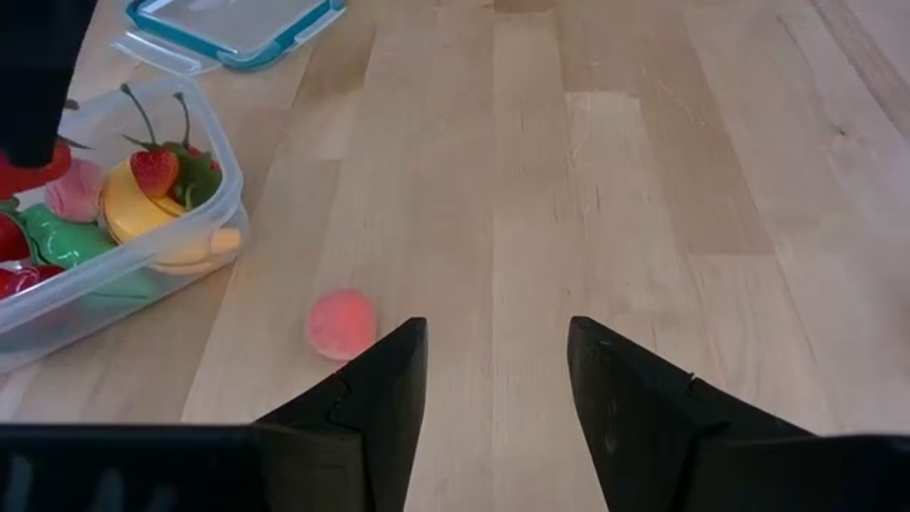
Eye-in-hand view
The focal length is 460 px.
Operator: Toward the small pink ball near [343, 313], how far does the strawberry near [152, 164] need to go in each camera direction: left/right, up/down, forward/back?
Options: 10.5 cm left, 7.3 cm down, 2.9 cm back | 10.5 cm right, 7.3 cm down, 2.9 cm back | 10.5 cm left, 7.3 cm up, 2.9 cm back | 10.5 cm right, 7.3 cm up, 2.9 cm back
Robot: 10.5 cm right, 7.3 cm down, 2.9 cm back
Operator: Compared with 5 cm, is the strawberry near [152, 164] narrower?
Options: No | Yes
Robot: Yes
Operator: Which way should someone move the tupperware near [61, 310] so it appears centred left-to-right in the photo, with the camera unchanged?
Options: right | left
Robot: right
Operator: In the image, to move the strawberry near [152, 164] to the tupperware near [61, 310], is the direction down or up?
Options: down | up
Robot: down
